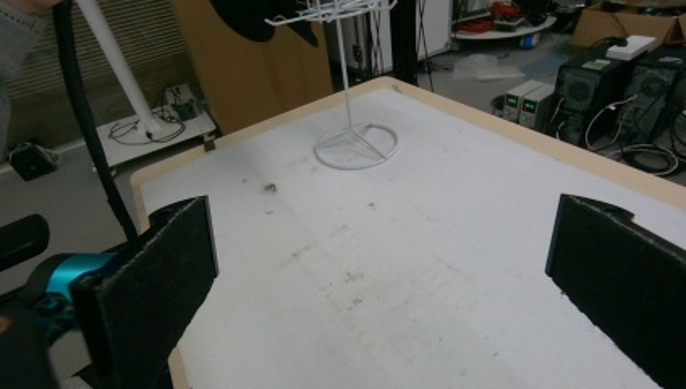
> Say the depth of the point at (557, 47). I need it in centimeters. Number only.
272.4
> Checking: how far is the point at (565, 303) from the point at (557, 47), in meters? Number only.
3.090
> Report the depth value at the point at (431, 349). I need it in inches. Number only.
11.6
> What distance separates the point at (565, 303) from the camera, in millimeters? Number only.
309
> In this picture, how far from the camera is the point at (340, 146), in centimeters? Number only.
58.0
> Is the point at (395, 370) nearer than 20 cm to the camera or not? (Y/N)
N
